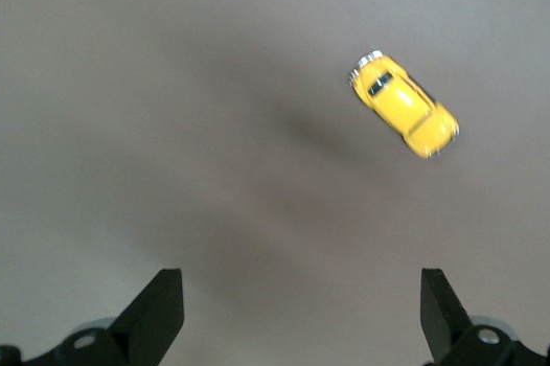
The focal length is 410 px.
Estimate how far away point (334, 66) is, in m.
0.375
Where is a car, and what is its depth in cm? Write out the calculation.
Position in the image: (406, 104)
Opposite edges: (385, 121), (419, 86)
Size in pixels = √((419 − 385)² + (121 − 86)²) = 49 px
True size ≈ 4.3 cm
Depth = focal length × true size / size in pixels = 410 × 4.3 / 49 = 36.0 cm
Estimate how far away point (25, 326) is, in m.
0.477
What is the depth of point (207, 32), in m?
0.375
